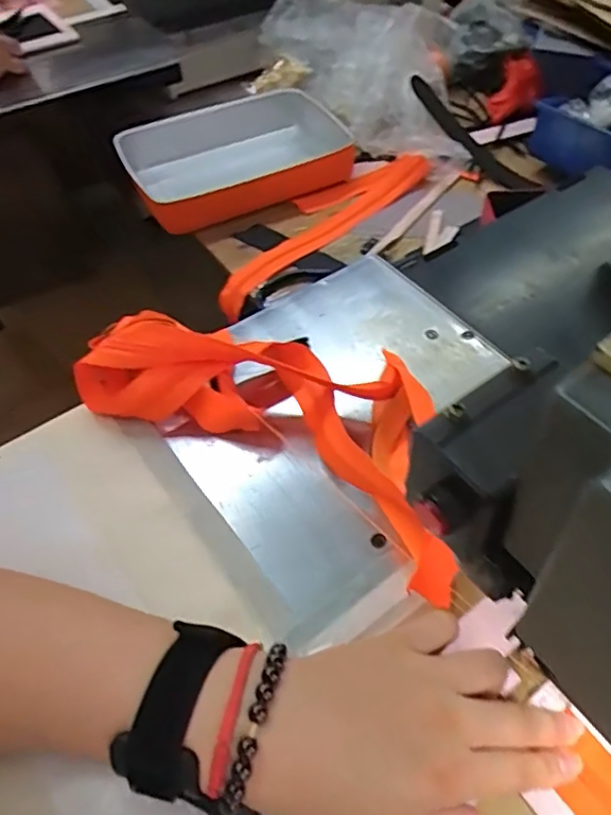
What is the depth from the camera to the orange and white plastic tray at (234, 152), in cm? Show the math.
Edge pixels: (136, 192), (343, 123)
True size across the line of sight ≈ 28.6 cm
Apparent size = √((343 - 136)² + (192 - 123)²) = 218 px
Focal length ≈ 600 px
Distance = focal length · true size / apparent size = 600 · 28.6 / 218 = 78.7 cm
